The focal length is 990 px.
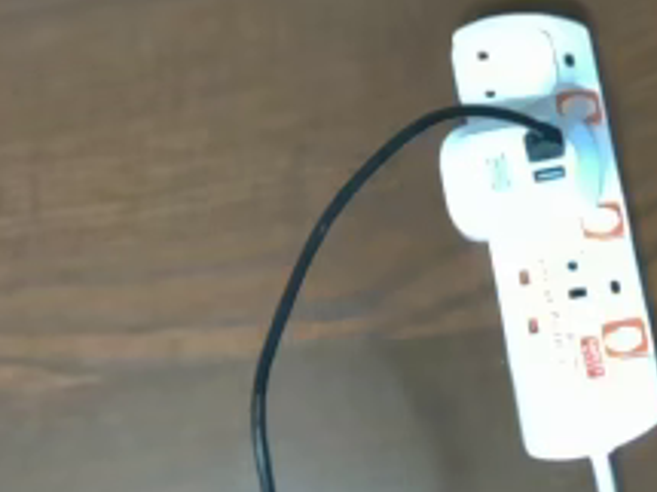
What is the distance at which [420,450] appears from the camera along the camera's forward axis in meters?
0.476

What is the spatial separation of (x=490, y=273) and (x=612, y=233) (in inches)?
2.47

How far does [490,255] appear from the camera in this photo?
45.5cm

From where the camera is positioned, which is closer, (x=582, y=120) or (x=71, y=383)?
(x=582, y=120)

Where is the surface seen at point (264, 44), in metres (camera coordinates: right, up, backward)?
(-0.032, 0.105, -0.515)

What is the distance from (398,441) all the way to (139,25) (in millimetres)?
254

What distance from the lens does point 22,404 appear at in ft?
1.677

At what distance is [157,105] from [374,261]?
0.141 m

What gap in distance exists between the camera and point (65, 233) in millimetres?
519

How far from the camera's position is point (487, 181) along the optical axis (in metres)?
0.428

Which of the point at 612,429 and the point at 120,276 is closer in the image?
the point at 612,429

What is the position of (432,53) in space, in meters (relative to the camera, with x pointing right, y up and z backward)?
(0.054, 0.098, -0.499)

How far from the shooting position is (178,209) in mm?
511

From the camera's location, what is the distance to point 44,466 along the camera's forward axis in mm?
505

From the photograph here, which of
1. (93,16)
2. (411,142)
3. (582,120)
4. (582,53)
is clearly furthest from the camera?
(93,16)

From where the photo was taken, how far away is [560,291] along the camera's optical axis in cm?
44.7

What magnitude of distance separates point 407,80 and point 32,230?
0.208m

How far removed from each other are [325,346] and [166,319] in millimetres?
82

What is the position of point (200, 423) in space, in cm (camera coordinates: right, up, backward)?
(-6.1, -8.6, -49.5)

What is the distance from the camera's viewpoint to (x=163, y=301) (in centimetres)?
50.6

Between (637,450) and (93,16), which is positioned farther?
(93,16)

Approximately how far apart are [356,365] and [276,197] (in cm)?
9.3

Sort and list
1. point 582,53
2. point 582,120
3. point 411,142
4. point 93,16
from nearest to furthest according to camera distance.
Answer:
point 582,120
point 582,53
point 411,142
point 93,16
